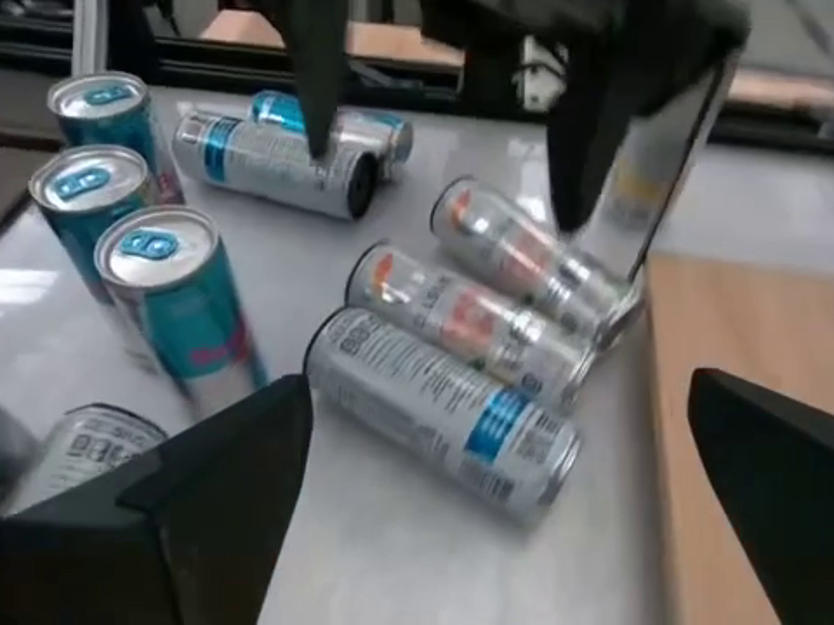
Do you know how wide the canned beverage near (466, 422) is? approx. 5.4cm
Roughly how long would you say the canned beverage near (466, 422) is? approx. 15.5cm
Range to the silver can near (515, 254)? approx. 38.0cm
